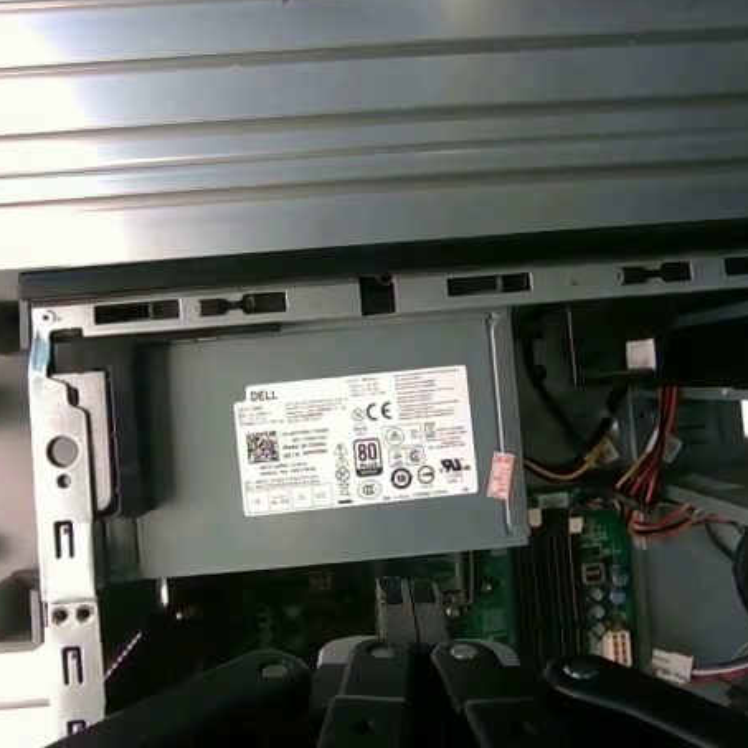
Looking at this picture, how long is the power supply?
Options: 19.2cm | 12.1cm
12.1cm
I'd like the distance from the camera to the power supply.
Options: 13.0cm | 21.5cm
21.5cm
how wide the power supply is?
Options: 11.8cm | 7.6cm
7.6cm
